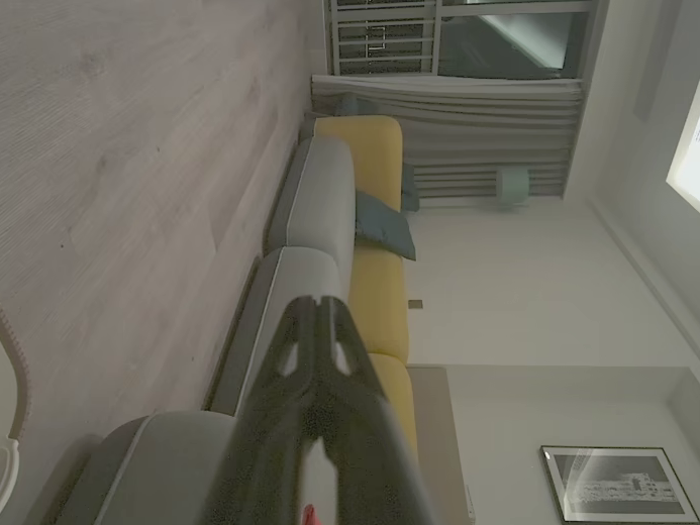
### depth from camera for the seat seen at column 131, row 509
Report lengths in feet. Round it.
about 2 ft

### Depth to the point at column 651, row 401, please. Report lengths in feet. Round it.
about 10 ft

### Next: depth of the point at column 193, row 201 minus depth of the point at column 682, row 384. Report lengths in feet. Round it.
about -6 ft

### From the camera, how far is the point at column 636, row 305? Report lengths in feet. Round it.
about 11 ft

